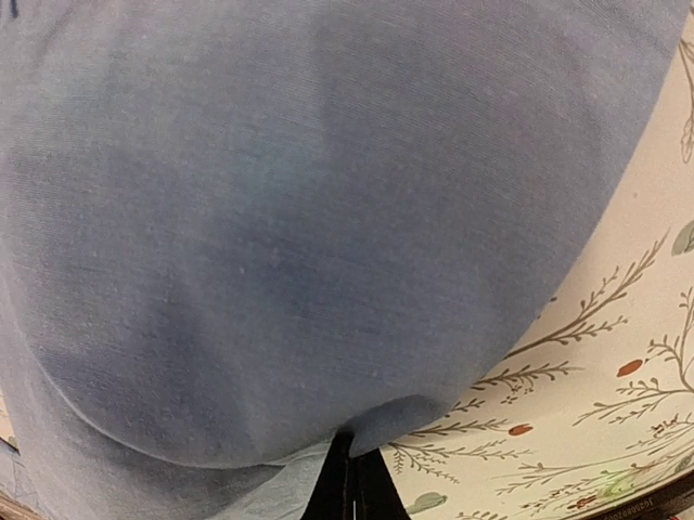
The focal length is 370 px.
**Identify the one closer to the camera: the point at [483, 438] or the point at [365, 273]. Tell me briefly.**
It looks like the point at [365, 273] is nearer.

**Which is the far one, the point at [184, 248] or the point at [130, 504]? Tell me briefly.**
The more distant is the point at [130, 504].

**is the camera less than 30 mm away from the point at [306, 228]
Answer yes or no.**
No

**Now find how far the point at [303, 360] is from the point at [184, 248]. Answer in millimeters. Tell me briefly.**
I'd say 32 mm.

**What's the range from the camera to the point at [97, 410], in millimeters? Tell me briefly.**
Somewhere near 78 mm.

